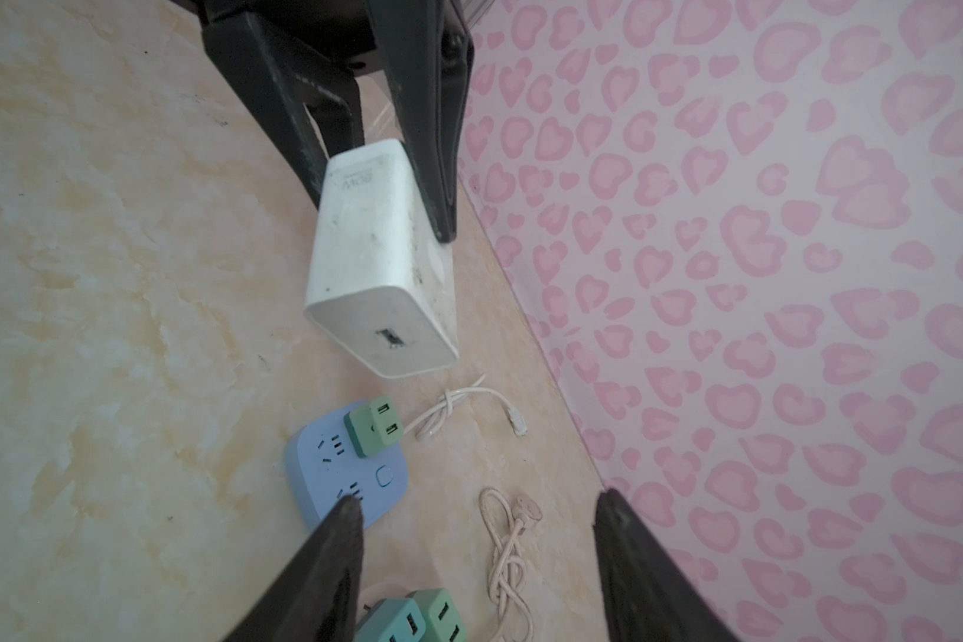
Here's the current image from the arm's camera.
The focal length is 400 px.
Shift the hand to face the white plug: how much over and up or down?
24 mm to the left and 45 mm up.
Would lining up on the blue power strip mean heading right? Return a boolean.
False
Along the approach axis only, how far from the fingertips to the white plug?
33 mm.
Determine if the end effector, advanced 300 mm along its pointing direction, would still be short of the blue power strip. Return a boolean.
False
